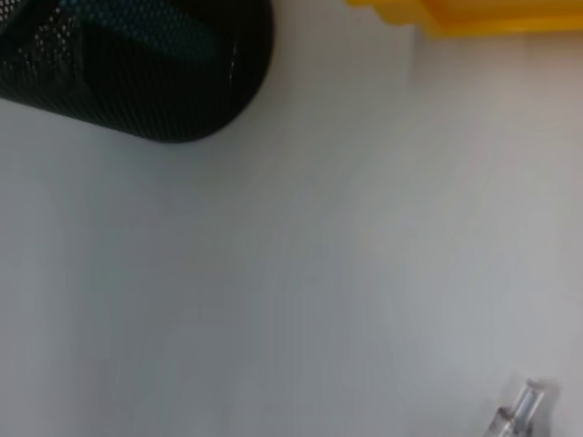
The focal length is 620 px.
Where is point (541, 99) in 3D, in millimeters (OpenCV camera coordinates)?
(77, -37, 192)

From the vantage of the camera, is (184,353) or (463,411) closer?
(463,411)

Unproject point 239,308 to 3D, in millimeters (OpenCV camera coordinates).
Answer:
(-19, 33, 229)

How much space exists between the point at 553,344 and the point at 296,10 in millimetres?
142

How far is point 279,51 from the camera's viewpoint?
228 millimetres

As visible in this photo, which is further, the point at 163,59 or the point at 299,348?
the point at 299,348

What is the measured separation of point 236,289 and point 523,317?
99 millimetres

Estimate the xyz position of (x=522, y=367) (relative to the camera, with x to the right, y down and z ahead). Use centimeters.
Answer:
(7.0, 4.5, 19.0)

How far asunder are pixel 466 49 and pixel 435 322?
0.292 feet

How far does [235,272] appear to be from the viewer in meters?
0.230

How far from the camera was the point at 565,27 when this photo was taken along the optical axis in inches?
6.70

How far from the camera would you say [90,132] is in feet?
0.852

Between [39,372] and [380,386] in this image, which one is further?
[39,372]

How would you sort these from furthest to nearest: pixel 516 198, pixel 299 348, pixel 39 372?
pixel 39 372 → pixel 299 348 → pixel 516 198

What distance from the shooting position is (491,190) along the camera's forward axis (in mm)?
196

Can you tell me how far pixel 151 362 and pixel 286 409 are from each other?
0.057 meters

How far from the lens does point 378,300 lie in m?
0.209

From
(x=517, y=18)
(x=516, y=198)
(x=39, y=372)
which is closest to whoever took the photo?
(x=517, y=18)

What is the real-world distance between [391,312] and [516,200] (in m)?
0.053

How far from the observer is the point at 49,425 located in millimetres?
260

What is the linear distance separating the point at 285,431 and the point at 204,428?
0.032 metres

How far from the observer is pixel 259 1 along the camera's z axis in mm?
218

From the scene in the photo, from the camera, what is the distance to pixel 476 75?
20.0 cm
